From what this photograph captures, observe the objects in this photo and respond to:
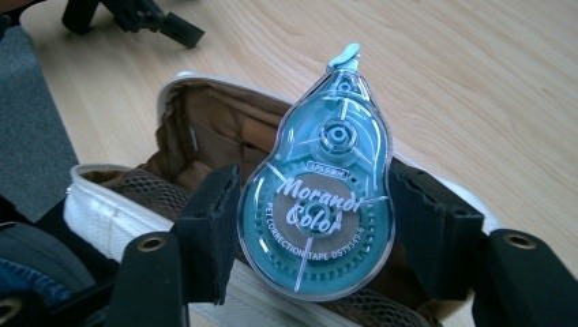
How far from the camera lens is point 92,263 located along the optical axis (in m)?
0.269

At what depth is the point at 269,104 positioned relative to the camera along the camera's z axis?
0.512 feet

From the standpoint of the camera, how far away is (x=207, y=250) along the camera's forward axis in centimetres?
6.7

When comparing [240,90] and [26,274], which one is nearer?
[240,90]

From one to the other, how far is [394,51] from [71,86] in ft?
1.115

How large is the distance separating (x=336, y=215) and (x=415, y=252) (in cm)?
2.3

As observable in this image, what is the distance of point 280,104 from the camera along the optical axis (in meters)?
0.153

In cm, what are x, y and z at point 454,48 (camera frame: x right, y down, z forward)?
(18.6, -12.9, 33.0)

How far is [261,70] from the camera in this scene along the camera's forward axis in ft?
1.015

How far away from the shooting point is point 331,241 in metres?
0.081

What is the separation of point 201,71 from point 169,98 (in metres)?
0.137

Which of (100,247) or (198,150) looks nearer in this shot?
(100,247)

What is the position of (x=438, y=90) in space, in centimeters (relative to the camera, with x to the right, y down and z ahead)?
(15.2, -7.4, 30.0)

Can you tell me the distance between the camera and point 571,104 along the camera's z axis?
0.295 m

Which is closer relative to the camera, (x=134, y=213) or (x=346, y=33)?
(x=134, y=213)

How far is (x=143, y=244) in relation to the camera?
63 millimetres

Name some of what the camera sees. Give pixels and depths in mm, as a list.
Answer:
- pouch (191,136): 216 mm
- teal correction tape dispenser (321,184): 84 mm
